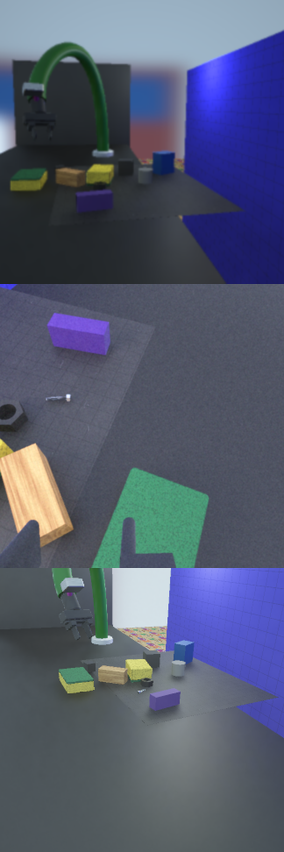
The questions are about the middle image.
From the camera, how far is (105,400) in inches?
11.81

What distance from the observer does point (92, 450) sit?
0.268 m

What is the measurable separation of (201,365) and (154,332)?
3.54 inches

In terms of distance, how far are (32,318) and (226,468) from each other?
1.145 ft

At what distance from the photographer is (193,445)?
27.9 centimetres

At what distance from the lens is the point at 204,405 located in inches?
12.03

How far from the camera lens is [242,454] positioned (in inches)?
10.89

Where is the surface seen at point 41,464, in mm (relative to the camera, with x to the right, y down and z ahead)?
(-90, 35, 218)

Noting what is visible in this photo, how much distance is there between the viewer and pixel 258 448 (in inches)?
11.08

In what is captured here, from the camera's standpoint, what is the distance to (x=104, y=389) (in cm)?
30.9

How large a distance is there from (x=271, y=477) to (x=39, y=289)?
44.2 centimetres

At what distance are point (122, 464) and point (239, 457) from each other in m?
0.130

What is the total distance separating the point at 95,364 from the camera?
0.328 m

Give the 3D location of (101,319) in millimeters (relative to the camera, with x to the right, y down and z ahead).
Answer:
(-63, -165, 373)

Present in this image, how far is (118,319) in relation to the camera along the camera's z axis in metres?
0.375

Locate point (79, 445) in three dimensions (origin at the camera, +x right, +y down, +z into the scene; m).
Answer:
(-0.069, 0.021, 0.270)
